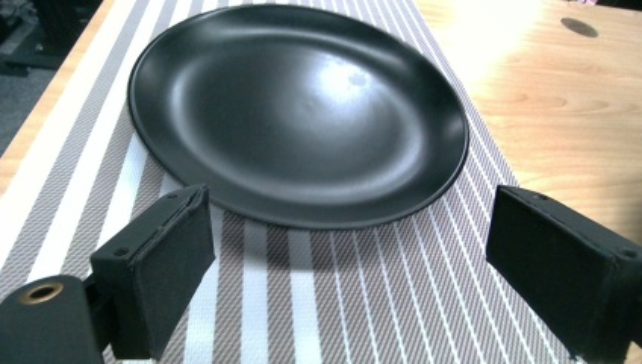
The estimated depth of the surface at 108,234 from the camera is 15.8 centimetres.
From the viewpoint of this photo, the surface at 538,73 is 33.4 centimetres away.
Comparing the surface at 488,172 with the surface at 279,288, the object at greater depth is the surface at 488,172.
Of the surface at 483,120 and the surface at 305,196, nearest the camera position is the surface at 305,196.
